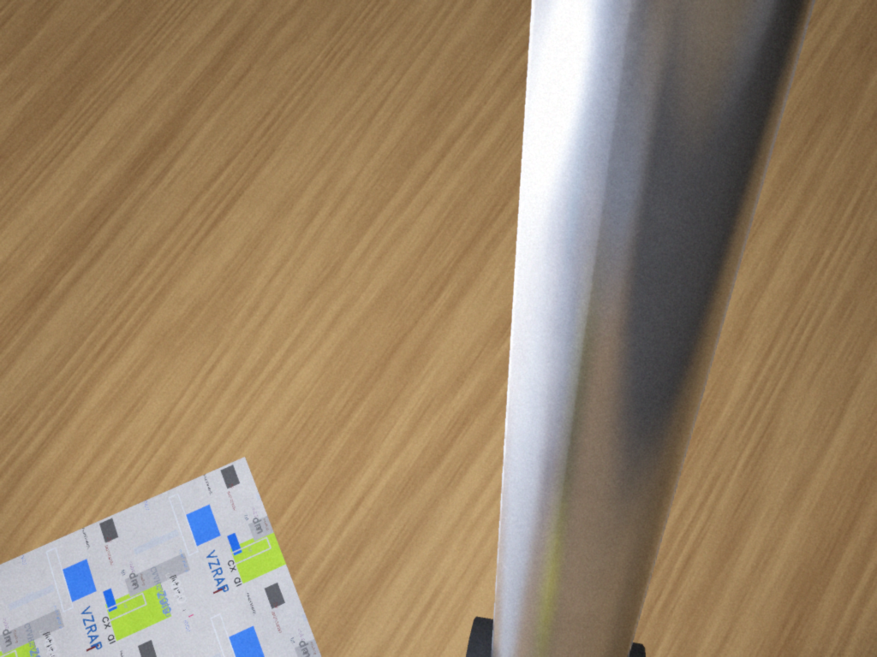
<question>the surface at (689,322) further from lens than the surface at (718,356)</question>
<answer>no</answer>
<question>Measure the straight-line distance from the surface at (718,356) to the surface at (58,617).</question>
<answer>41.2 cm</answer>
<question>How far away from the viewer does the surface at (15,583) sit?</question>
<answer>61.3 cm</answer>
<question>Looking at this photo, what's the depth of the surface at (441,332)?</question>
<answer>65.8 cm</answer>
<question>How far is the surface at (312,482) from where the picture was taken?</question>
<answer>62.5 cm</answer>
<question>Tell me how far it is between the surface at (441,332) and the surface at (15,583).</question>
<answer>28.8 cm</answer>
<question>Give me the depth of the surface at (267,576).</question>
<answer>60.5 cm</answer>
